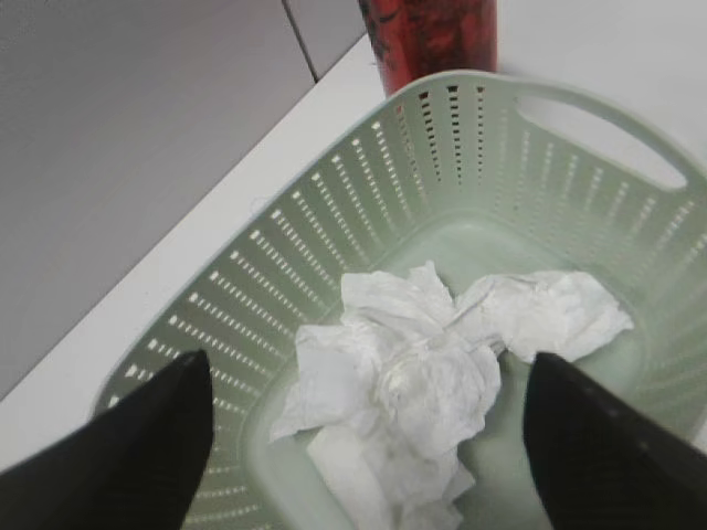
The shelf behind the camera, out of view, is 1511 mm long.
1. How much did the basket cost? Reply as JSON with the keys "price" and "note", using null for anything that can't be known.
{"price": null, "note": "The photo doesn't show what the basket cost."}
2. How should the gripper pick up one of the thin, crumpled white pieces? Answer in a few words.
Pinch gently to avoid tearing.
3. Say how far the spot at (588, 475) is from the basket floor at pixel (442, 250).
Roughly 28.8 cm
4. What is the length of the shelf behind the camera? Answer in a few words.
1511 mm
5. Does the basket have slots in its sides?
Yes, its sides have rows of small slots.
